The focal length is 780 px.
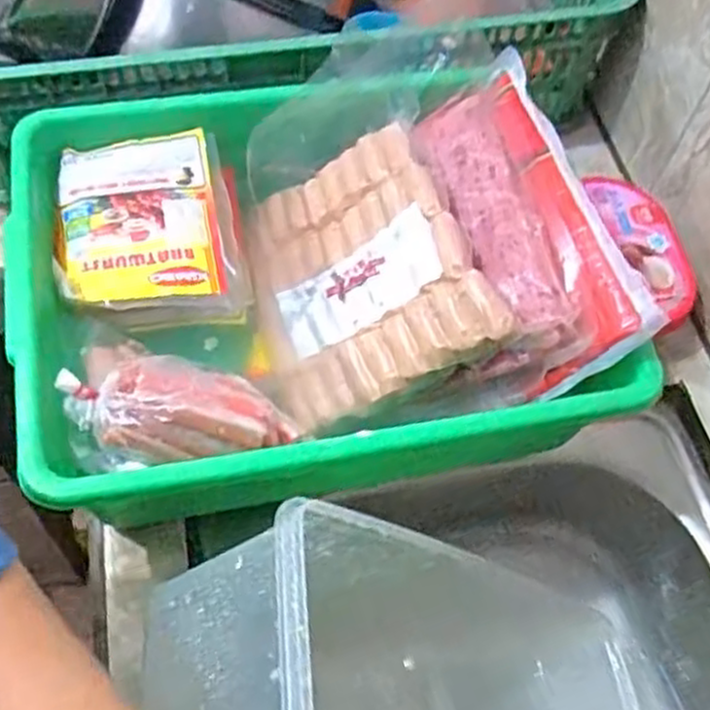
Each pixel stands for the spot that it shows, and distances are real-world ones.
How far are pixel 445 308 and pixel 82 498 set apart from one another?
245mm

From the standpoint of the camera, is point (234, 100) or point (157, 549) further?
point (234, 100)

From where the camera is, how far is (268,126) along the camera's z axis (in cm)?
57.4

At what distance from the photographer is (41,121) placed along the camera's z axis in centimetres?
55.9

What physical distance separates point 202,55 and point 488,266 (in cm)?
27.4

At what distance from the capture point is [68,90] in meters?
0.59

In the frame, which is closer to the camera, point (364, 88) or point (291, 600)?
point (291, 600)

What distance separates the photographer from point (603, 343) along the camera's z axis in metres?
0.48

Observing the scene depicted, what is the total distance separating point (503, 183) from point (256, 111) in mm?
195

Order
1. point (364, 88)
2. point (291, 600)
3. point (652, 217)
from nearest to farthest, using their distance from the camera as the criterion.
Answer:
point (291, 600) < point (364, 88) < point (652, 217)

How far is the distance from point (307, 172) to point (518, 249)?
0.615 feet

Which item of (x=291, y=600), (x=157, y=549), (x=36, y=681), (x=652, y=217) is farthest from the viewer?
(x=652, y=217)

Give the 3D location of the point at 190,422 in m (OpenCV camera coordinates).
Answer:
(-0.097, 0.040, 0.455)

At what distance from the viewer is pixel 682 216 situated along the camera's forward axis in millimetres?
650

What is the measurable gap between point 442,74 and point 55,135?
292 mm

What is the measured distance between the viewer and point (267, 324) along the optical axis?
0.56 meters

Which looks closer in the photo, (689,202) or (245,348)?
(245,348)

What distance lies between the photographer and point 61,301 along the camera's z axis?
511mm

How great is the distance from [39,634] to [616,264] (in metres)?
0.38

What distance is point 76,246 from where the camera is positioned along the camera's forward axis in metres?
0.54

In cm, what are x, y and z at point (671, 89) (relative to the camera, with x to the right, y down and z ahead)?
(26.0, -21.8, 65.1)

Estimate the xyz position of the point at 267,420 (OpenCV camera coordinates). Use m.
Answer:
(-0.054, 0.041, 0.482)

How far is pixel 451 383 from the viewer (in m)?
0.52
